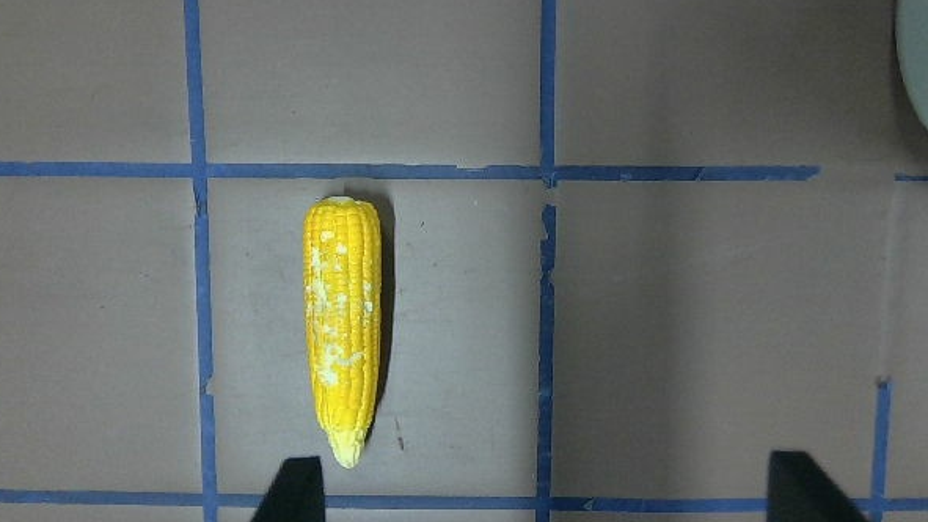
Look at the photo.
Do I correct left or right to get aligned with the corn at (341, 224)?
left
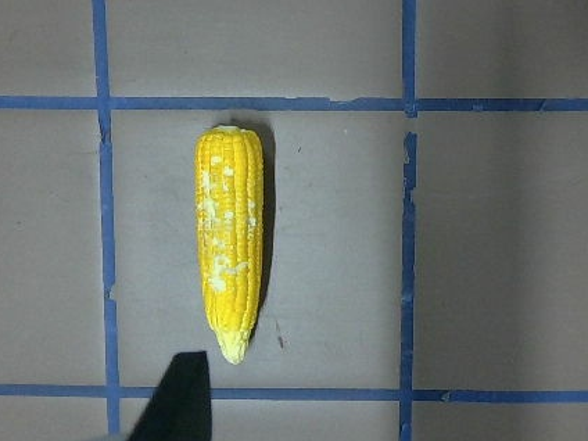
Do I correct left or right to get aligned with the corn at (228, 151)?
left
